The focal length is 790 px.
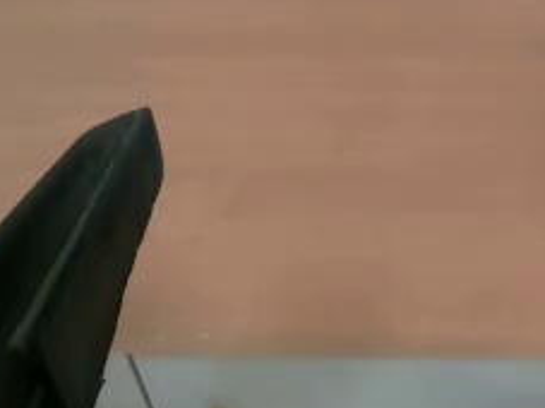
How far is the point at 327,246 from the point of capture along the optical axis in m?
0.415

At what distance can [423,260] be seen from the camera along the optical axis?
40.0 centimetres

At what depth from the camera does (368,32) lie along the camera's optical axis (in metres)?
0.560

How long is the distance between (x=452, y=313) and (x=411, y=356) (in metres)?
0.031

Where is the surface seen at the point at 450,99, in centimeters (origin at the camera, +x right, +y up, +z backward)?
(11.6, 6.8, -49.4)

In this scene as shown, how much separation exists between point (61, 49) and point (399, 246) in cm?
30.3

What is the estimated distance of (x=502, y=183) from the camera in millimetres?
432

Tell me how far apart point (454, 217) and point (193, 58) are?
232mm

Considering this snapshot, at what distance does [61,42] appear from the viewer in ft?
1.924

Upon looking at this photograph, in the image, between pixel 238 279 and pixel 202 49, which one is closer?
pixel 238 279

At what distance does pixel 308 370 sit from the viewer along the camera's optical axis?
38.4 cm

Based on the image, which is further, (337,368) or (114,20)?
(114,20)

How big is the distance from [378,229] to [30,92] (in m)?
0.262

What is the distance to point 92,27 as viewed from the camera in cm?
59.7

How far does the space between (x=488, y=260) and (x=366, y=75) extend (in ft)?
0.582

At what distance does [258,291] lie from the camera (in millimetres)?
399

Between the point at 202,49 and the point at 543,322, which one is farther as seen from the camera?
the point at 202,49

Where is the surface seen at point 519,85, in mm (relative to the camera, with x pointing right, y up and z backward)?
(165, 79, -497)

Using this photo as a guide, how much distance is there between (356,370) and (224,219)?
11.3 centimetres

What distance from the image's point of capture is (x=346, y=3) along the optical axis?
1.951 feet

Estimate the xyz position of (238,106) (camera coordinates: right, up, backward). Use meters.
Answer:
(-0.019, 0.063, -0.508)
